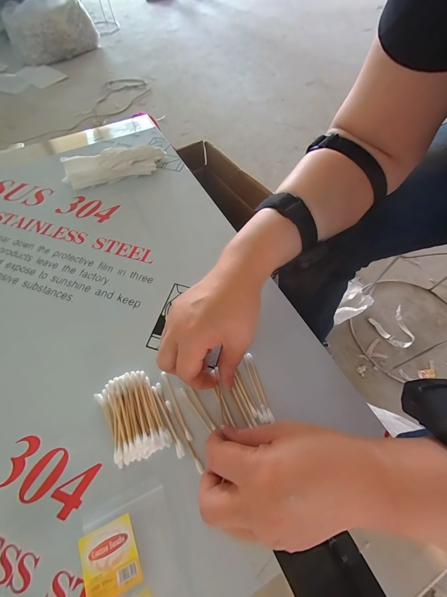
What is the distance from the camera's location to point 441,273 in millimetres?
871

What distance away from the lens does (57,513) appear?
224 mm

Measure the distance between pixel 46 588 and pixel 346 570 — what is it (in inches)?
9.12

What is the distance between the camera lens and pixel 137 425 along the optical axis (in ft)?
0.793

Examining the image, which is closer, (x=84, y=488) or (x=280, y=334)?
(x=84, y=488)

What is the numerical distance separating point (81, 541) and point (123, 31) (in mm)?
2920

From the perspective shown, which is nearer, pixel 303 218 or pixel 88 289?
pixel 303 218

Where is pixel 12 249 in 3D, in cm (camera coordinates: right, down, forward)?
(-30.2, -7.1, 36.9)

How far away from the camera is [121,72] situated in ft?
5.268

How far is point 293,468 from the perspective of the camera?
0.587 ft

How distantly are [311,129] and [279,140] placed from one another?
20.2 cm

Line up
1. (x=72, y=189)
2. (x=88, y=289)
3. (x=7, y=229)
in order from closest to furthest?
1. (x=88, y=289)
2. (x=7, y=229)
3. (x=72, y=189)

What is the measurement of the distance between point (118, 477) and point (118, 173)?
0.429 metres

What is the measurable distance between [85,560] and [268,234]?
12.17 inches

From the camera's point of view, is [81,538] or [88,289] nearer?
[81,538]

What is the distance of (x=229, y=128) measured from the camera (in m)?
1.345

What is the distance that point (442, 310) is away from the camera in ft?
2.677

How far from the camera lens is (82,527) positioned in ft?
0.714

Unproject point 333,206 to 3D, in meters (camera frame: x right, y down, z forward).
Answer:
(0.115, -0.097, 0.267)

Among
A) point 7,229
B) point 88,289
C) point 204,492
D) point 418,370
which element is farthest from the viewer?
point 418,370

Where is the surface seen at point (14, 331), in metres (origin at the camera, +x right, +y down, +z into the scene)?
(-0.414, 0.064, 0.513)

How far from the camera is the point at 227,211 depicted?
2.294 ft

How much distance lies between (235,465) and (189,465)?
2.78 inches
